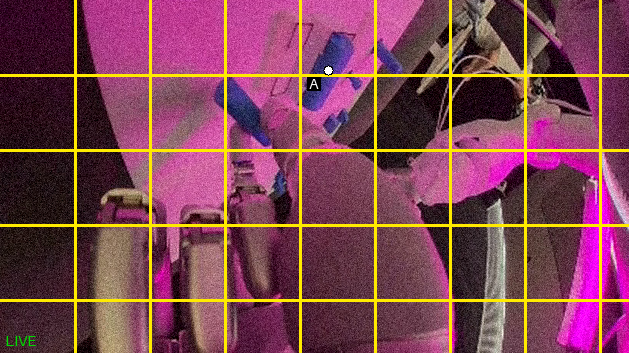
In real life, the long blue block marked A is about 0.065m long.
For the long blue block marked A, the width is 0.024m.
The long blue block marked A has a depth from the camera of 0.161m.
